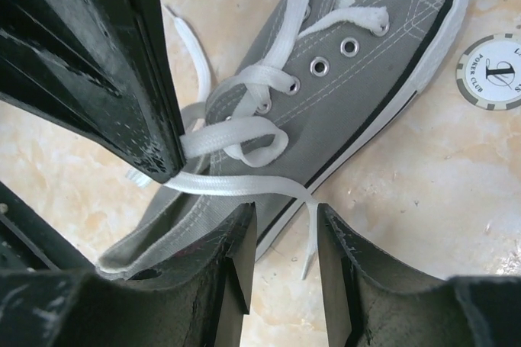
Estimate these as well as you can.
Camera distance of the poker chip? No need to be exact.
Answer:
167 mm
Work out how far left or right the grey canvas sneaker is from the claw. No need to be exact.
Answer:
Right 32 mm
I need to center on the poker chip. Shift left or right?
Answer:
Right
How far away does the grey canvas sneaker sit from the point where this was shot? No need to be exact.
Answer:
152 mm
